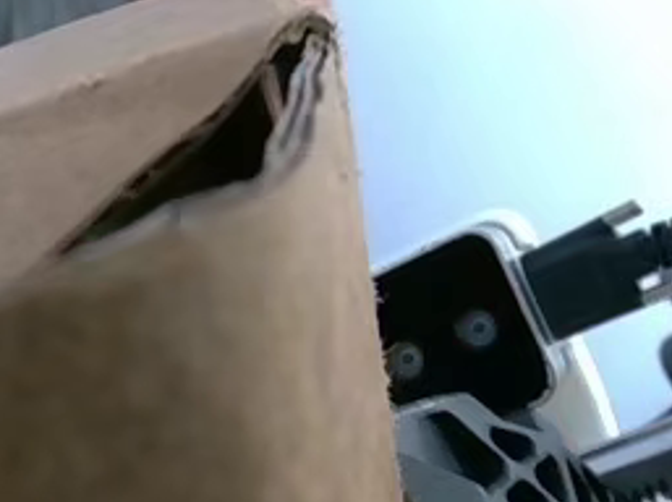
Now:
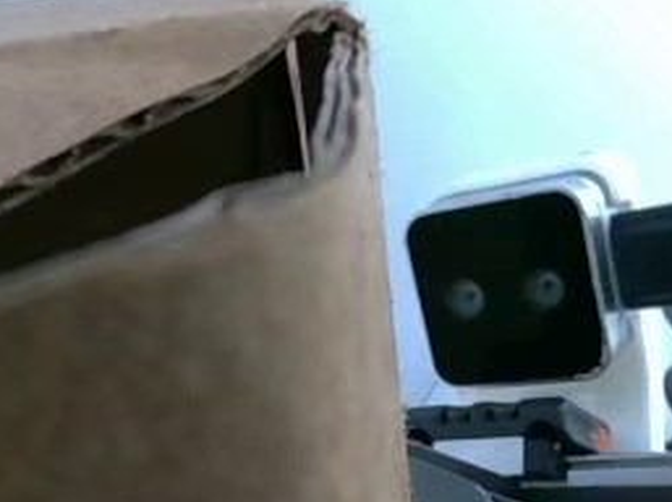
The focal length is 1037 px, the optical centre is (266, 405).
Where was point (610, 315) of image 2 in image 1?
moved
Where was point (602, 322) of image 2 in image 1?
moved
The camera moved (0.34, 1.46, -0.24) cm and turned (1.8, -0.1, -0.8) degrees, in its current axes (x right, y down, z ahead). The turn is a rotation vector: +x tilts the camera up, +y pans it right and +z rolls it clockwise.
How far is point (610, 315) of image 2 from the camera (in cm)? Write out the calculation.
In image 1: it moved, so can't triangulate
Depth by eye: about 20.9 cm
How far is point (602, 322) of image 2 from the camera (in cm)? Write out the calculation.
In image 1: it moved, so can't triangulate
Depth by eye: about 20.9 cm
